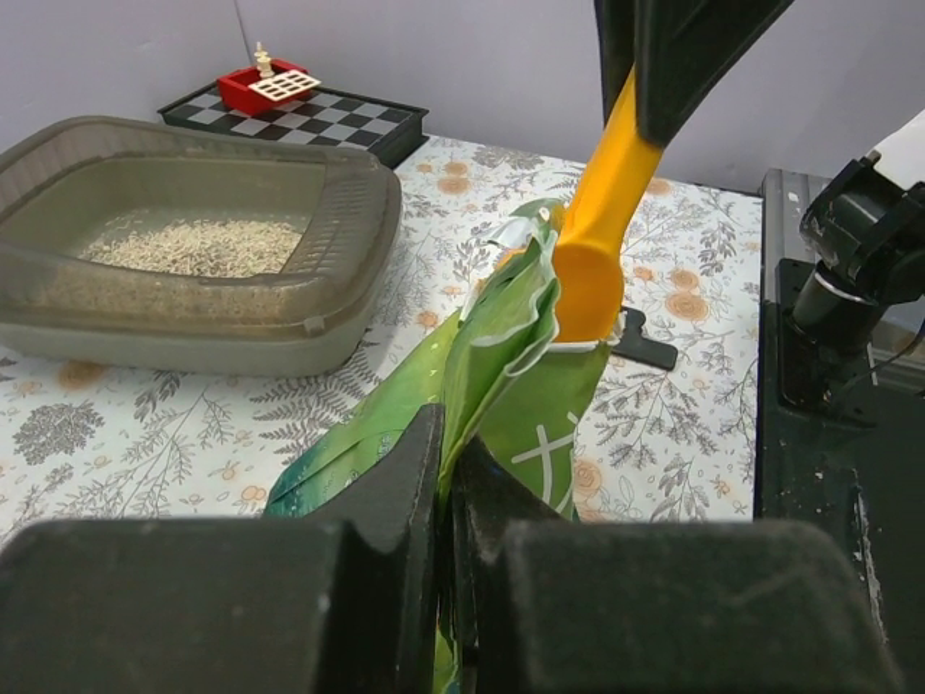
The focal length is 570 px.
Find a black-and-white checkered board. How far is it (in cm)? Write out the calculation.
Position in the image: (328, 119)
Endpoints: (170, 107), (402, 123)
Size in pixels = √((402 − 170)² + (123 − 107)²) = 233 px
Physical size ≈ 31.0 cm
Depth = focal length × physical size ÷ size in pixels = 570 × 31.0 ÷ 233 = 75.8 cm
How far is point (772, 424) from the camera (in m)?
0.435
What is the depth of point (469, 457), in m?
0.105
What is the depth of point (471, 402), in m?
0.115
